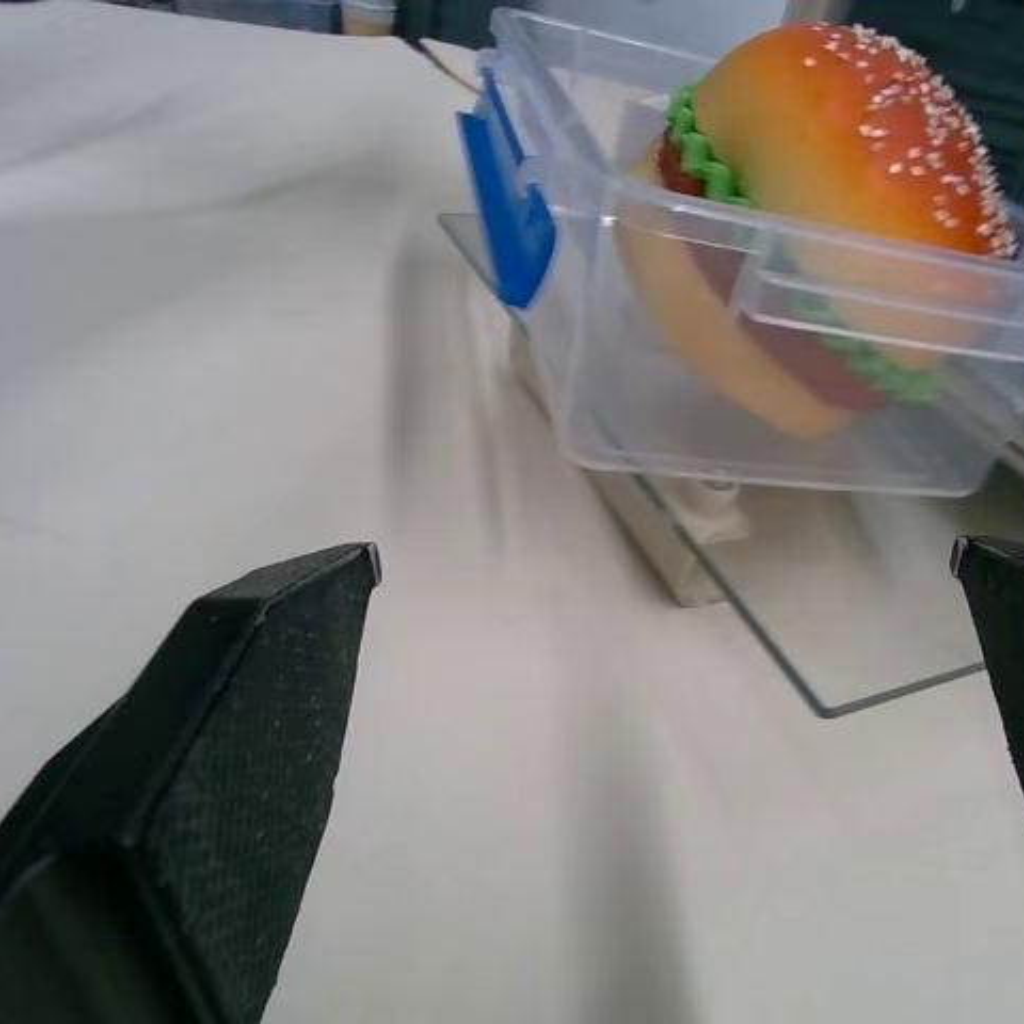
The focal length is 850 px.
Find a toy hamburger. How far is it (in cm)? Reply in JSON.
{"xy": [824, 126], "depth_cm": 18.6}
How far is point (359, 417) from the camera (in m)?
0.263
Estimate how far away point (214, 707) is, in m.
0.063
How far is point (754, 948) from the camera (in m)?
0.150
